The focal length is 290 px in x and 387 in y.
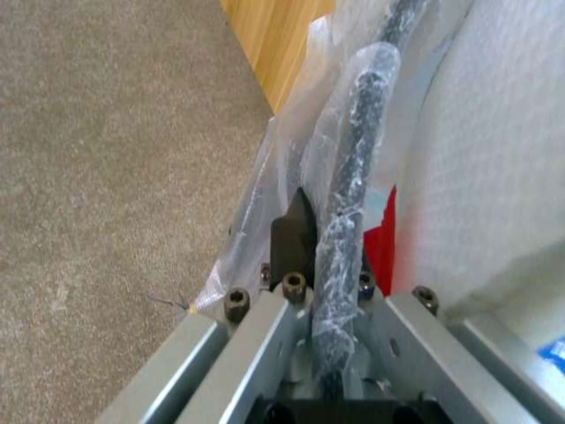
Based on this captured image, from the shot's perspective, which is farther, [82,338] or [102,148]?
[102,148]

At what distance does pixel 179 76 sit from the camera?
21.11 inches

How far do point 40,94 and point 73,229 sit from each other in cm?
18.0

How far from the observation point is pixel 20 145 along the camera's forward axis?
1.285 ft

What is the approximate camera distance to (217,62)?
58.7cm

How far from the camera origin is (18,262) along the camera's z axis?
344 mm

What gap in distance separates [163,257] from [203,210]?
0.084 m

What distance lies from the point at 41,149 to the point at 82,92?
0.317 feet

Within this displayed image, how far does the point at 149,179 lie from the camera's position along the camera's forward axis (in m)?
0.443

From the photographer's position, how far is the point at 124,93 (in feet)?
1.577

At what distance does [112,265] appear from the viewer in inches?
15.01

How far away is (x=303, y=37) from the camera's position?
1.606 ft

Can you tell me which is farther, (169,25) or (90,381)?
(169,25)

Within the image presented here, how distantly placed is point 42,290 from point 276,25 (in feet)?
1.564

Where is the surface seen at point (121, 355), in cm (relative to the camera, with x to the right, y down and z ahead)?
(-19.6, 13.0, 35.0)

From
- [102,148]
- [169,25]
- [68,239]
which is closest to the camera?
[68,239]

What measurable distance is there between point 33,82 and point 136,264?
0.271m

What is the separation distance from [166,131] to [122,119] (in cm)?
6.9

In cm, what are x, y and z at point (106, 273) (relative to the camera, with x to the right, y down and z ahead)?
(-23.0, 5.8, 37.6)

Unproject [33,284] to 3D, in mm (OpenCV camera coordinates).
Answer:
(-298, 63, 341)

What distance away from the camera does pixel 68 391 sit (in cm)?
31.9

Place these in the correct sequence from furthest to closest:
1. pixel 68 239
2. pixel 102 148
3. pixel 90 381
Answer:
pixel 102 148, pixel 68 239, pixel 90 381
